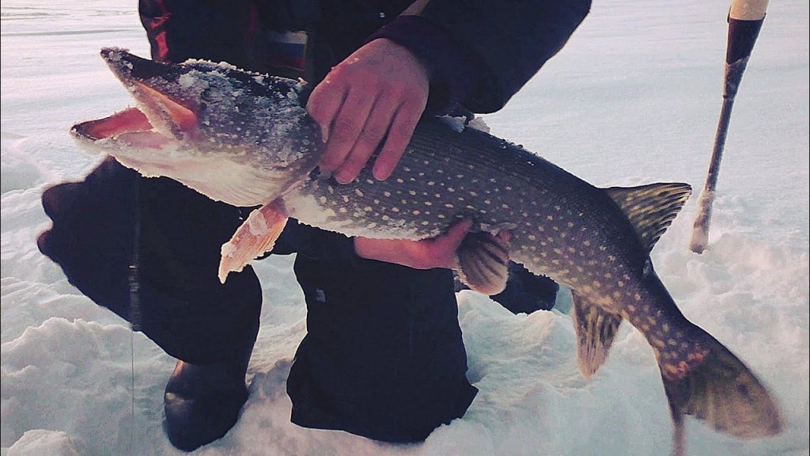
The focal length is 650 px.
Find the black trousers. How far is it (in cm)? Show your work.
Pixel: (206, 321)
Edge pixels: (44, 204), (475, 389)
Span in pixels = sqrt((475 - 44)**2 + (389 - 204)**2) = 469 px
Physical span ~ 58.0 cm
Distance from the camera = focal length * physical span / span in pixels = 650 * 58.0 / 469 = 80.4 cm
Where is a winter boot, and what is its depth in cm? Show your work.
Pixel: (203, 401)
Edge pixels: (171, 442), (248, 351)
Span in pixels = sqrt((248 - 171)**2 + (442 - 351)**2) = 119 px
Physical span ~ 15.0 cm
Distance from the camera = focal length * physical span / span in pixels = 650 * 15.0 / 119 = 81.9 cm
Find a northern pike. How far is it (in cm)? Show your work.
Pixel: (422, 203)
Edge pixels: (101, 53), (777, 408)
Span in pixels = sqrt((777 - 101)**2 + (408 - 53)**2) = 764 px
Physical span ~ 74.7 cm
Distance from the camera = focal length * physical span / span in pixels = 650 * 74.7 / 764 = 63.6 cm
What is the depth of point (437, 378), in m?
0.803
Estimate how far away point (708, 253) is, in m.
0.920
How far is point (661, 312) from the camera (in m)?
0.653
